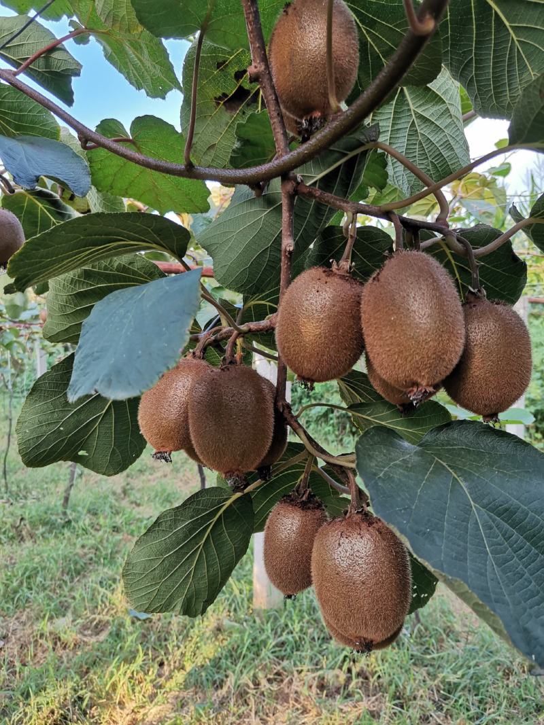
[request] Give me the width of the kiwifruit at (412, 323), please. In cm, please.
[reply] 4.7 centimeters.
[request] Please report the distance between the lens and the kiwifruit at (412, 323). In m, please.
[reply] 0.343 meters.
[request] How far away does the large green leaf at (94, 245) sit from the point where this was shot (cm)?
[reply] 40.4 centimeters.
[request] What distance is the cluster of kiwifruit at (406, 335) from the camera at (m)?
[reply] 0.343 meters.
